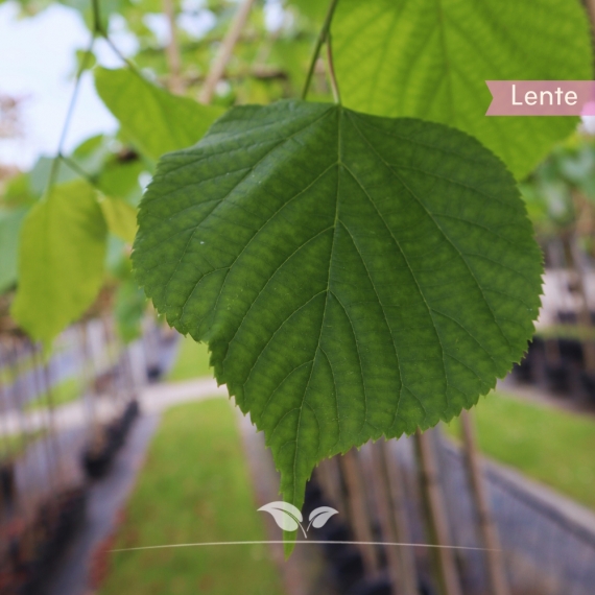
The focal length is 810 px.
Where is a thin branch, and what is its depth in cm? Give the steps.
Pixel: (69, 115)
Opposite edges: (48, 192), (94, 31)
Apparent size = √((94 − 48)² + (192 − 31)²) = 167 px
Actual size ≈ 6.1 cm
Distance from the camera = focal length × actual size ÷ apparent size = 810 × 6.1 ÷ 167 = 29.6 cm
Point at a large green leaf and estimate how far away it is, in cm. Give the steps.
Pixel: (339, 270)
Opposite edges: (142, 211), (530, 330)
Apparent size = √((530 − 142)² + (330 − 211)²) = 406 px
Actual size ≈ 10.1 cm
Distance from the camera = focal length × actual size ÷ apparent size = 810 × 10.1 ÷ 406 = 20.2 cm
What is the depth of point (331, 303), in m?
0.196
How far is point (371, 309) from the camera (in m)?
0.198
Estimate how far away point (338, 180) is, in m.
0.211
